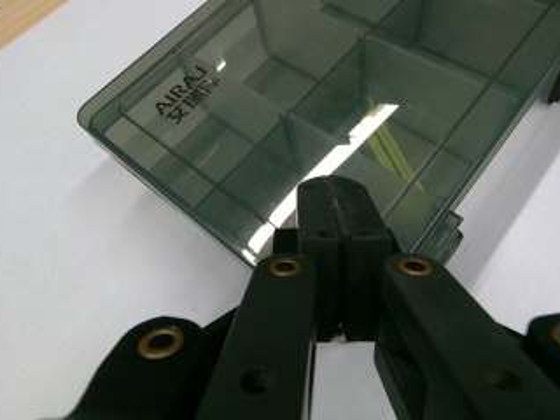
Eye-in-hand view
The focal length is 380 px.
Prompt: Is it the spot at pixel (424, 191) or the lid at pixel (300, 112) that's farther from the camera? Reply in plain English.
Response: Of the spot at pixel (424, 191) and the lid at pixel (300, 112), the camera is farther from the lid at pixel (300, 112).

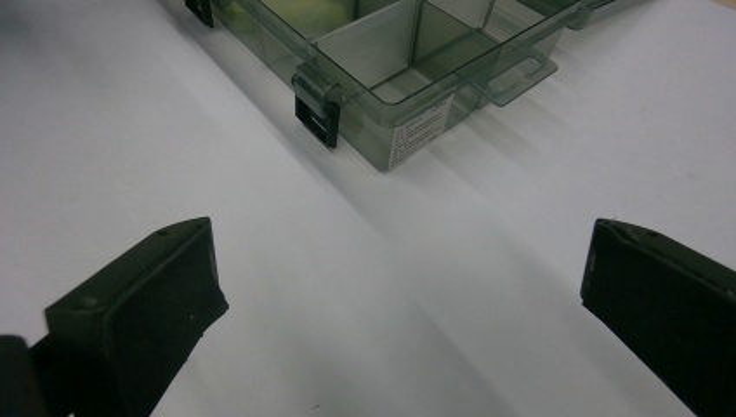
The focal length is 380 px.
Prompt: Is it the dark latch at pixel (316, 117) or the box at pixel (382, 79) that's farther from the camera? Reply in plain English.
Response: Of the dark latch at pixel (316, 117) and the box at pixel (382, 79), the camera is farther from the box.

